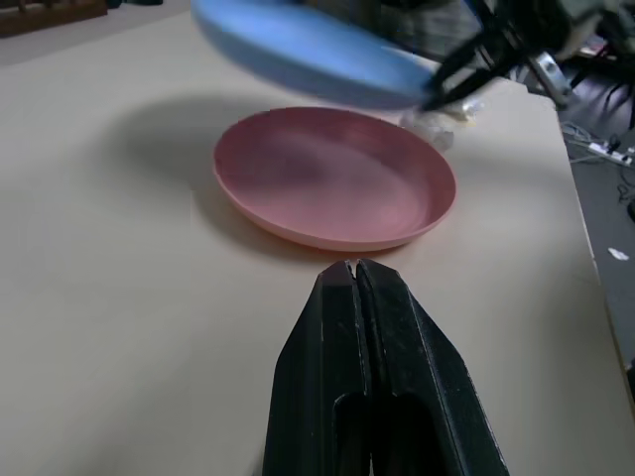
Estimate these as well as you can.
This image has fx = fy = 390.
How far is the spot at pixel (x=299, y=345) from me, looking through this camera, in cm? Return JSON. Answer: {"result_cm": 6.8}
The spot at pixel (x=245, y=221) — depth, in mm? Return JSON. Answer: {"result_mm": 273}
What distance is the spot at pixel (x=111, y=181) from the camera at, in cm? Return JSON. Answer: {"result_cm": 28.8}
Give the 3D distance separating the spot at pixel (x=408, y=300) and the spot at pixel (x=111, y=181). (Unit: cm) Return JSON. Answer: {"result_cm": 27.8}
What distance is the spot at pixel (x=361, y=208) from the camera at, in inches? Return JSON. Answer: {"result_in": 11.9}
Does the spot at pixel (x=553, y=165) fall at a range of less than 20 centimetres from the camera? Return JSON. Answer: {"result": false}
